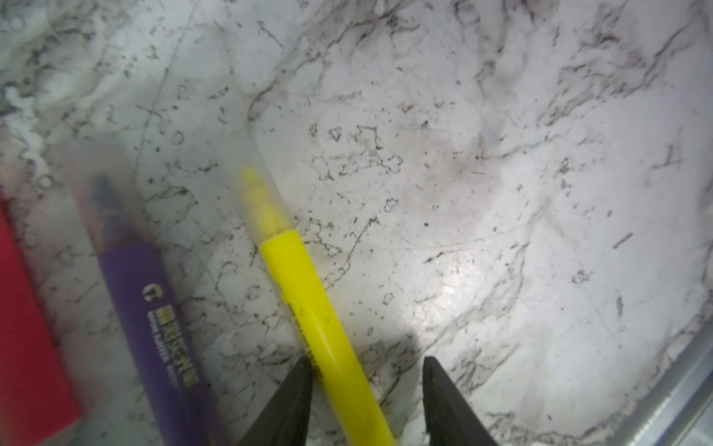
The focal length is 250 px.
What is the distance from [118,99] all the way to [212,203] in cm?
5.0

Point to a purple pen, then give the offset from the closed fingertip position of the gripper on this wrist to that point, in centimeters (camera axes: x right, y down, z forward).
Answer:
(154, 316), offset (-7.0, -2.3, -1.2)

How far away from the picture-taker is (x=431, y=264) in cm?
10.4

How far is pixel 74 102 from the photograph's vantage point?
0.09 meters

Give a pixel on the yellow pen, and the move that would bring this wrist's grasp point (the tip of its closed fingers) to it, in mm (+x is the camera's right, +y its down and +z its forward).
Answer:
(320, 328), offset (-16, -17, -7)

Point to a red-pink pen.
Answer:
(27, 328)

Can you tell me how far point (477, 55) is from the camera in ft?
0.36

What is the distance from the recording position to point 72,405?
0.09 metres

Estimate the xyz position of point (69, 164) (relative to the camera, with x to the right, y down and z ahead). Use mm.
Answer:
(-108, -22, 91)

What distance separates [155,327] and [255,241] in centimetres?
4.0

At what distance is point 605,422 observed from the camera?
0.11 metres

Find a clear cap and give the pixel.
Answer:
[266, 181]

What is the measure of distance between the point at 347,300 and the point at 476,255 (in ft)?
0.19

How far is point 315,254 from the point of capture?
10.0 cm

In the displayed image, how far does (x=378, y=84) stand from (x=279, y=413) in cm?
11.3

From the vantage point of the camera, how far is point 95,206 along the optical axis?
0.297 feet

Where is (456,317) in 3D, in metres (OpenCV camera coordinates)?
(0.039, 0.036, 0.105)

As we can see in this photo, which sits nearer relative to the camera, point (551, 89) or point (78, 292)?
point (78, 292)

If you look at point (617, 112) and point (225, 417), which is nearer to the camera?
point (225, 417)

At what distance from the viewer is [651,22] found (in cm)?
12.0
